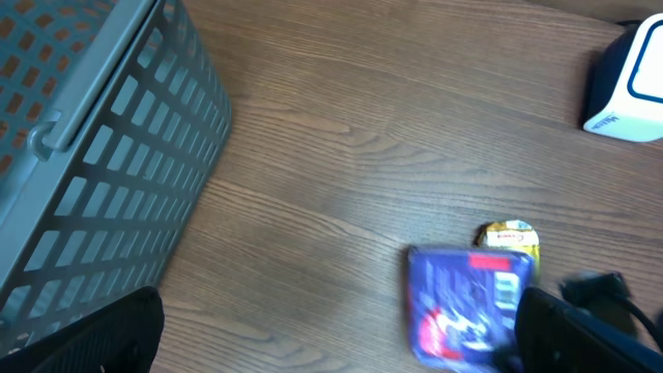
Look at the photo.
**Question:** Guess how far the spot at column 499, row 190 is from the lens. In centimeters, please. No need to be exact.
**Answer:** The spot at column 499, row 190 lies at roughly 43 cm from the camera.

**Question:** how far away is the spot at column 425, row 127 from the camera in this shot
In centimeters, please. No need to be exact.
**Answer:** In camera coordinates, the spot at column 425, row 127 has a depth of 45 cm.

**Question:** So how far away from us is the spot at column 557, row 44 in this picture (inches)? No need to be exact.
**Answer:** The distance between the lens and the spot at column 557, row 44 is 18 in.

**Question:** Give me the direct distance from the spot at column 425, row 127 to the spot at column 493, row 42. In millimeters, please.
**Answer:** The distance from the spot at column 425, row 127 to the spot at column 493, row 42 is 159 mm.

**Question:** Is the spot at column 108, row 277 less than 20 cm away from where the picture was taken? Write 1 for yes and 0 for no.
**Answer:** 0

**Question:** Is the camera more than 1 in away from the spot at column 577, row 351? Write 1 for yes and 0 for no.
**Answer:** 1

